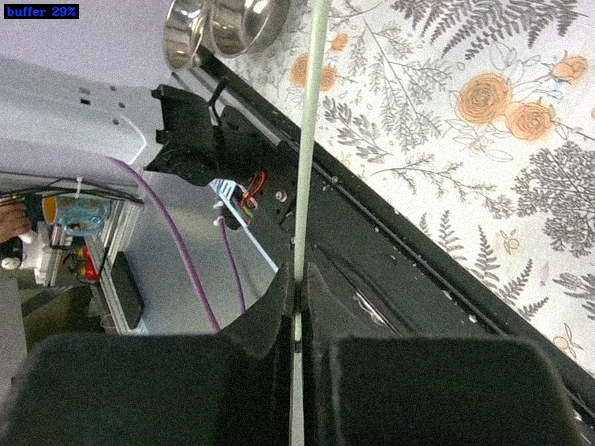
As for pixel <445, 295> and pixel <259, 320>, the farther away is pixel <445, 295>.
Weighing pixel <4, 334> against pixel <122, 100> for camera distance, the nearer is pixel <122, 100>.
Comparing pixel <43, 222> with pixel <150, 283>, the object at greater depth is pixel <43, 222>.
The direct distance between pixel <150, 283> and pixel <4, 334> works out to 1949mm.
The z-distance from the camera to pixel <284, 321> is 87mm.
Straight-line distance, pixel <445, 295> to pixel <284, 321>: 250mm.
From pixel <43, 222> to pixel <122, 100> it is 1093mm.
